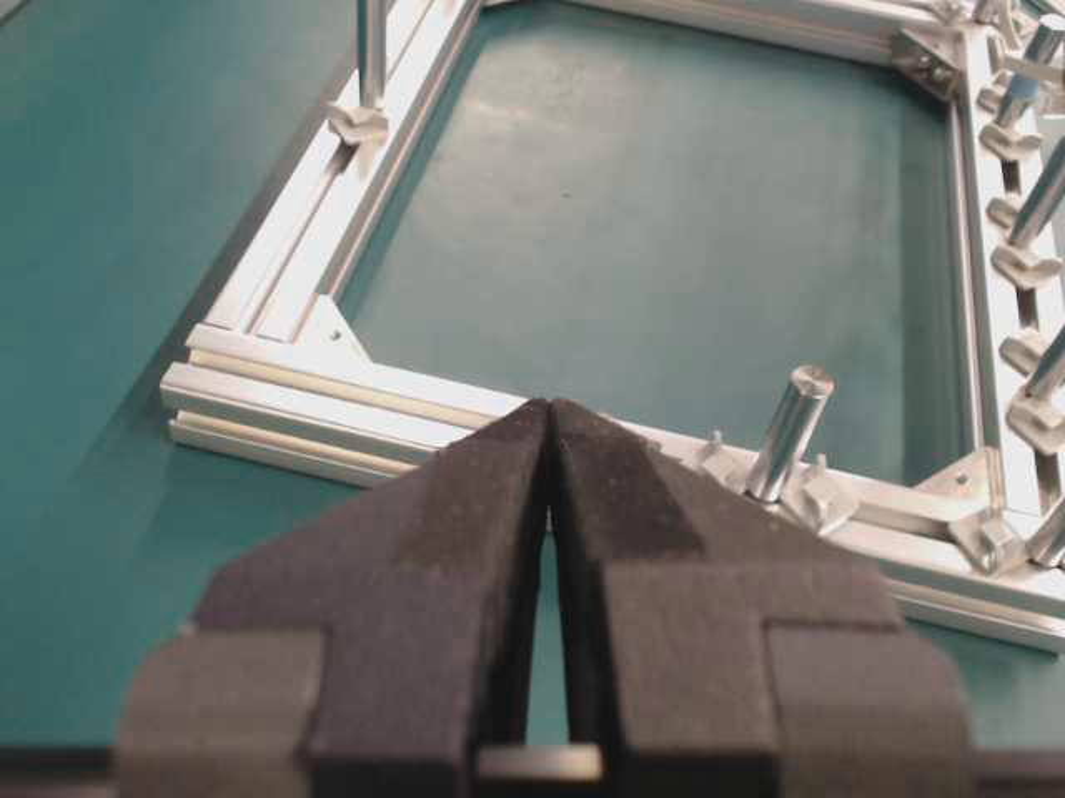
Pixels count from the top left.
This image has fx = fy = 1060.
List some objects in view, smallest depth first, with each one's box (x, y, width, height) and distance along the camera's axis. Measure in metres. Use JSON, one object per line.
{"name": "silver metal rod", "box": [746, 366, 89, 136], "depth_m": 0.311}
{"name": "silver metal rod", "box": [1027, 499, 38, 70], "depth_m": 0.323}
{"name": "silver metal rod", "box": [1025, 326, 40, 73], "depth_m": 0.355}
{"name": "silver aluminum frame", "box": [161, 0, 904, 652], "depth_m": 0.363}
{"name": "silver metal rod", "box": [1008, 140, 57, 108], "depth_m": 0.395}
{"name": "silver metal rod", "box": [356, 0, 32, 110], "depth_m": 0.421}

